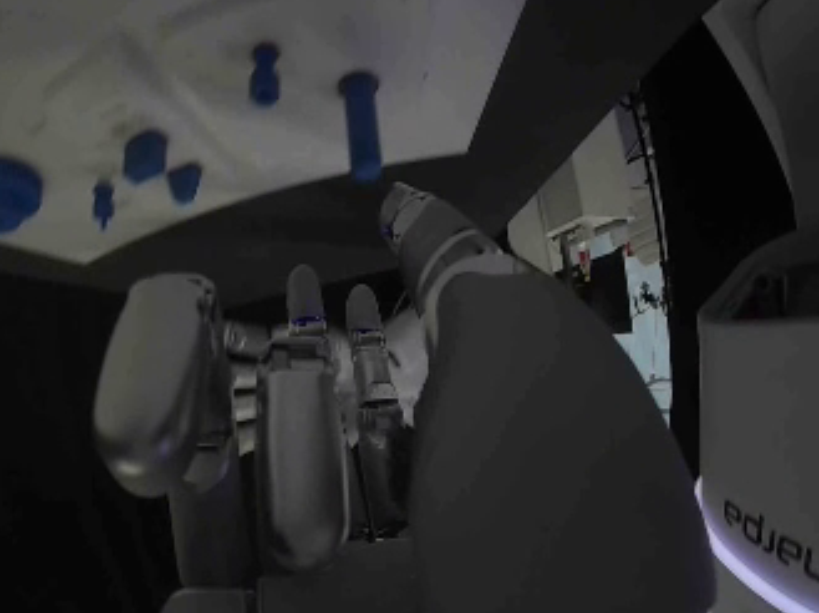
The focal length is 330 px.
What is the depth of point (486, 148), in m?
0.27
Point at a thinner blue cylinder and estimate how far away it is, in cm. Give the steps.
Location: (359, 90)
Edge pixels: (357, 73), (362, 180)
Size in pixels = √((362 − 357)² + (180 − 73)²) = 107 px
Physical size ≈ 4.7 cm
Depth = focal length × physical size ÷ size in pixels = 330 × 4.7 ÷ 107 = 14.5 cm
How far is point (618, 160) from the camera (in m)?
1.62
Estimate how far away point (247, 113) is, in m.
0.15
